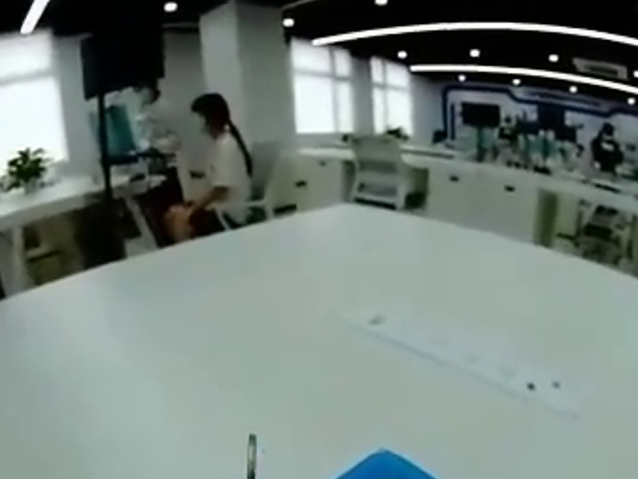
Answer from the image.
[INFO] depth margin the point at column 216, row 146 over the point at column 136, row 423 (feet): 5.9
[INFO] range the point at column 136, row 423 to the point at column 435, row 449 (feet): 0.8
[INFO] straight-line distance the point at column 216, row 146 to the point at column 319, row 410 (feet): 6.4
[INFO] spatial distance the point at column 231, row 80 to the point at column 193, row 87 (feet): 2.6
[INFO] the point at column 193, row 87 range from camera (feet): 14.6
